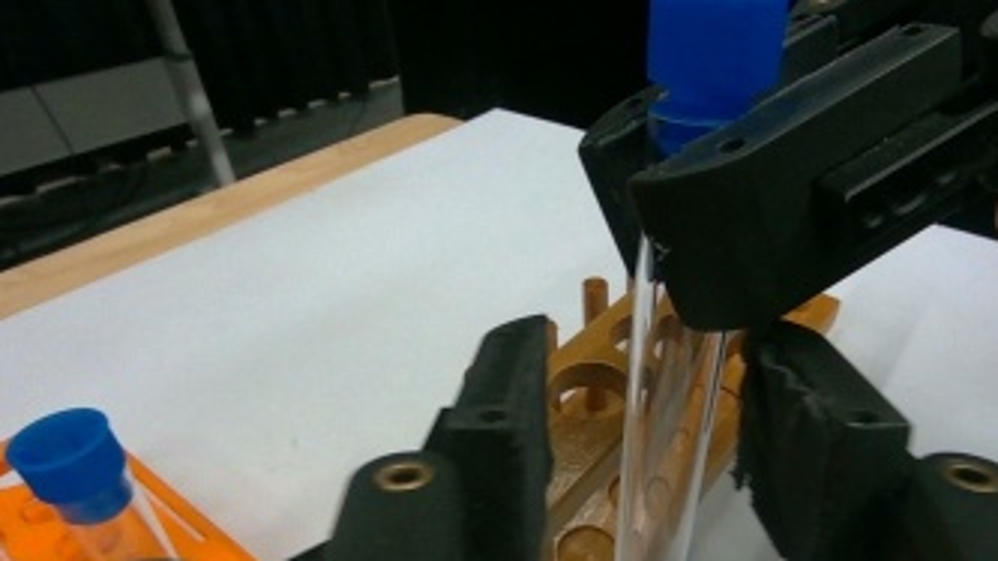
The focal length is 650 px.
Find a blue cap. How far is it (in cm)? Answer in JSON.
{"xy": [64, 451], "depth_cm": 11.9}
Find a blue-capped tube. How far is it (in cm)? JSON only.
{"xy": [717, 25], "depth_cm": 7.8}
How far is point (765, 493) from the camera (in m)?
0.088
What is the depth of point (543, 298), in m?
0.359
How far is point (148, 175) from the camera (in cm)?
189.5
